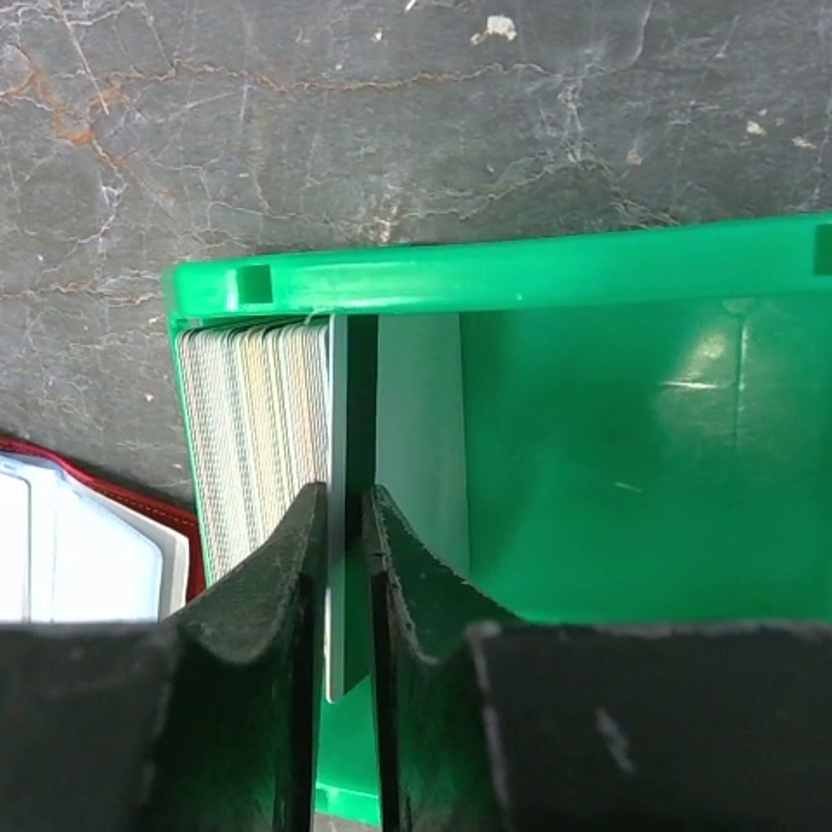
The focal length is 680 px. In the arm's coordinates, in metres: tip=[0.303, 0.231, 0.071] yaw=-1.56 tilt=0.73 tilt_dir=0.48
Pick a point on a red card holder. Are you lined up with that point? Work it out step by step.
Red card holder: at (175, 519)
Going straight down, the gripper lands at: (417, 432)
Offset right in the picture: about -0.087 m
Offset up in the picture: about -0.039 m
Picture right, in the arm's axes = (cos(yaw), sin(yaw)) = (cos(-1.56), sin(-1.56)) = (0.011, -1.000)
Picture up, in the arm's axes = (-sin(yaw), cos(yaw)) = (1.000, 0.011)
Move = offset right * picture right + offset up * picture up = -0.087 * (0.011, -1.000) + (-0.039) * (1.000, 0.011) = (-0.040, 0.087) m
New position = tip + move = (0.303, 0.231) + (-0.040, 0.087) = (0.263, 0.318) m
Length of the move = sqrt((-0.040)^2 + 0.087^2) = 0.096 m
Lined up (within 0.02 m)? 0.096 >= 0.02, so no
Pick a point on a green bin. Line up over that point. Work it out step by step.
Green bin: at (689, 394)
Going straight down, the gripper lands at: (417, 432)
Offset right in the picture: about 0.071 m
Offset up in the picture: about 0.017 m
Picture right, in the arm's axes = (cos(yaw), sin(yaw)) = (cos(-1.56), sin(-1.56)) = (0.011, -1.000)
Picture up, in the arm's axes = (-sin(yaw), cos(yaw)) = (1.000, 0.011)
Move = offset right * picture right + offset up * picture up = 0.071 * (0.011, -1.000) + 0.017 * (1.000, 0.011) = (0.018, -0.071) m
New position = tip + move = (0.303, 0.231) + (0.018, -0.071) = (0.321, 0.160) m
Length of the move = sqrt(0.018^2 + (-0.071)^2) = 0.073 m
Already lined up (within 0.02 m)? 0.073 >= 0.02, so no
